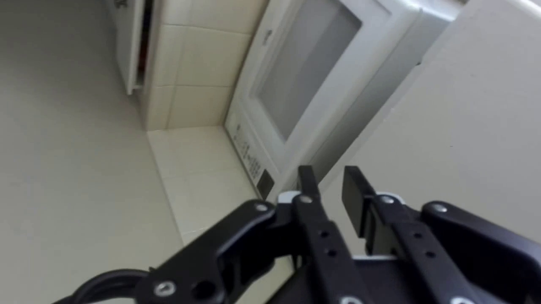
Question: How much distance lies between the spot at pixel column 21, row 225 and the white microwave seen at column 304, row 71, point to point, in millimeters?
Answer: Approx. 581 millimeters.

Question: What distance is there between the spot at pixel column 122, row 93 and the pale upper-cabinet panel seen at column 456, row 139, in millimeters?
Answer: Approx. 786 millimeters.

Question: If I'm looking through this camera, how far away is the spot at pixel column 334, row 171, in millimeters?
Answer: Approx. 583 millimeters.

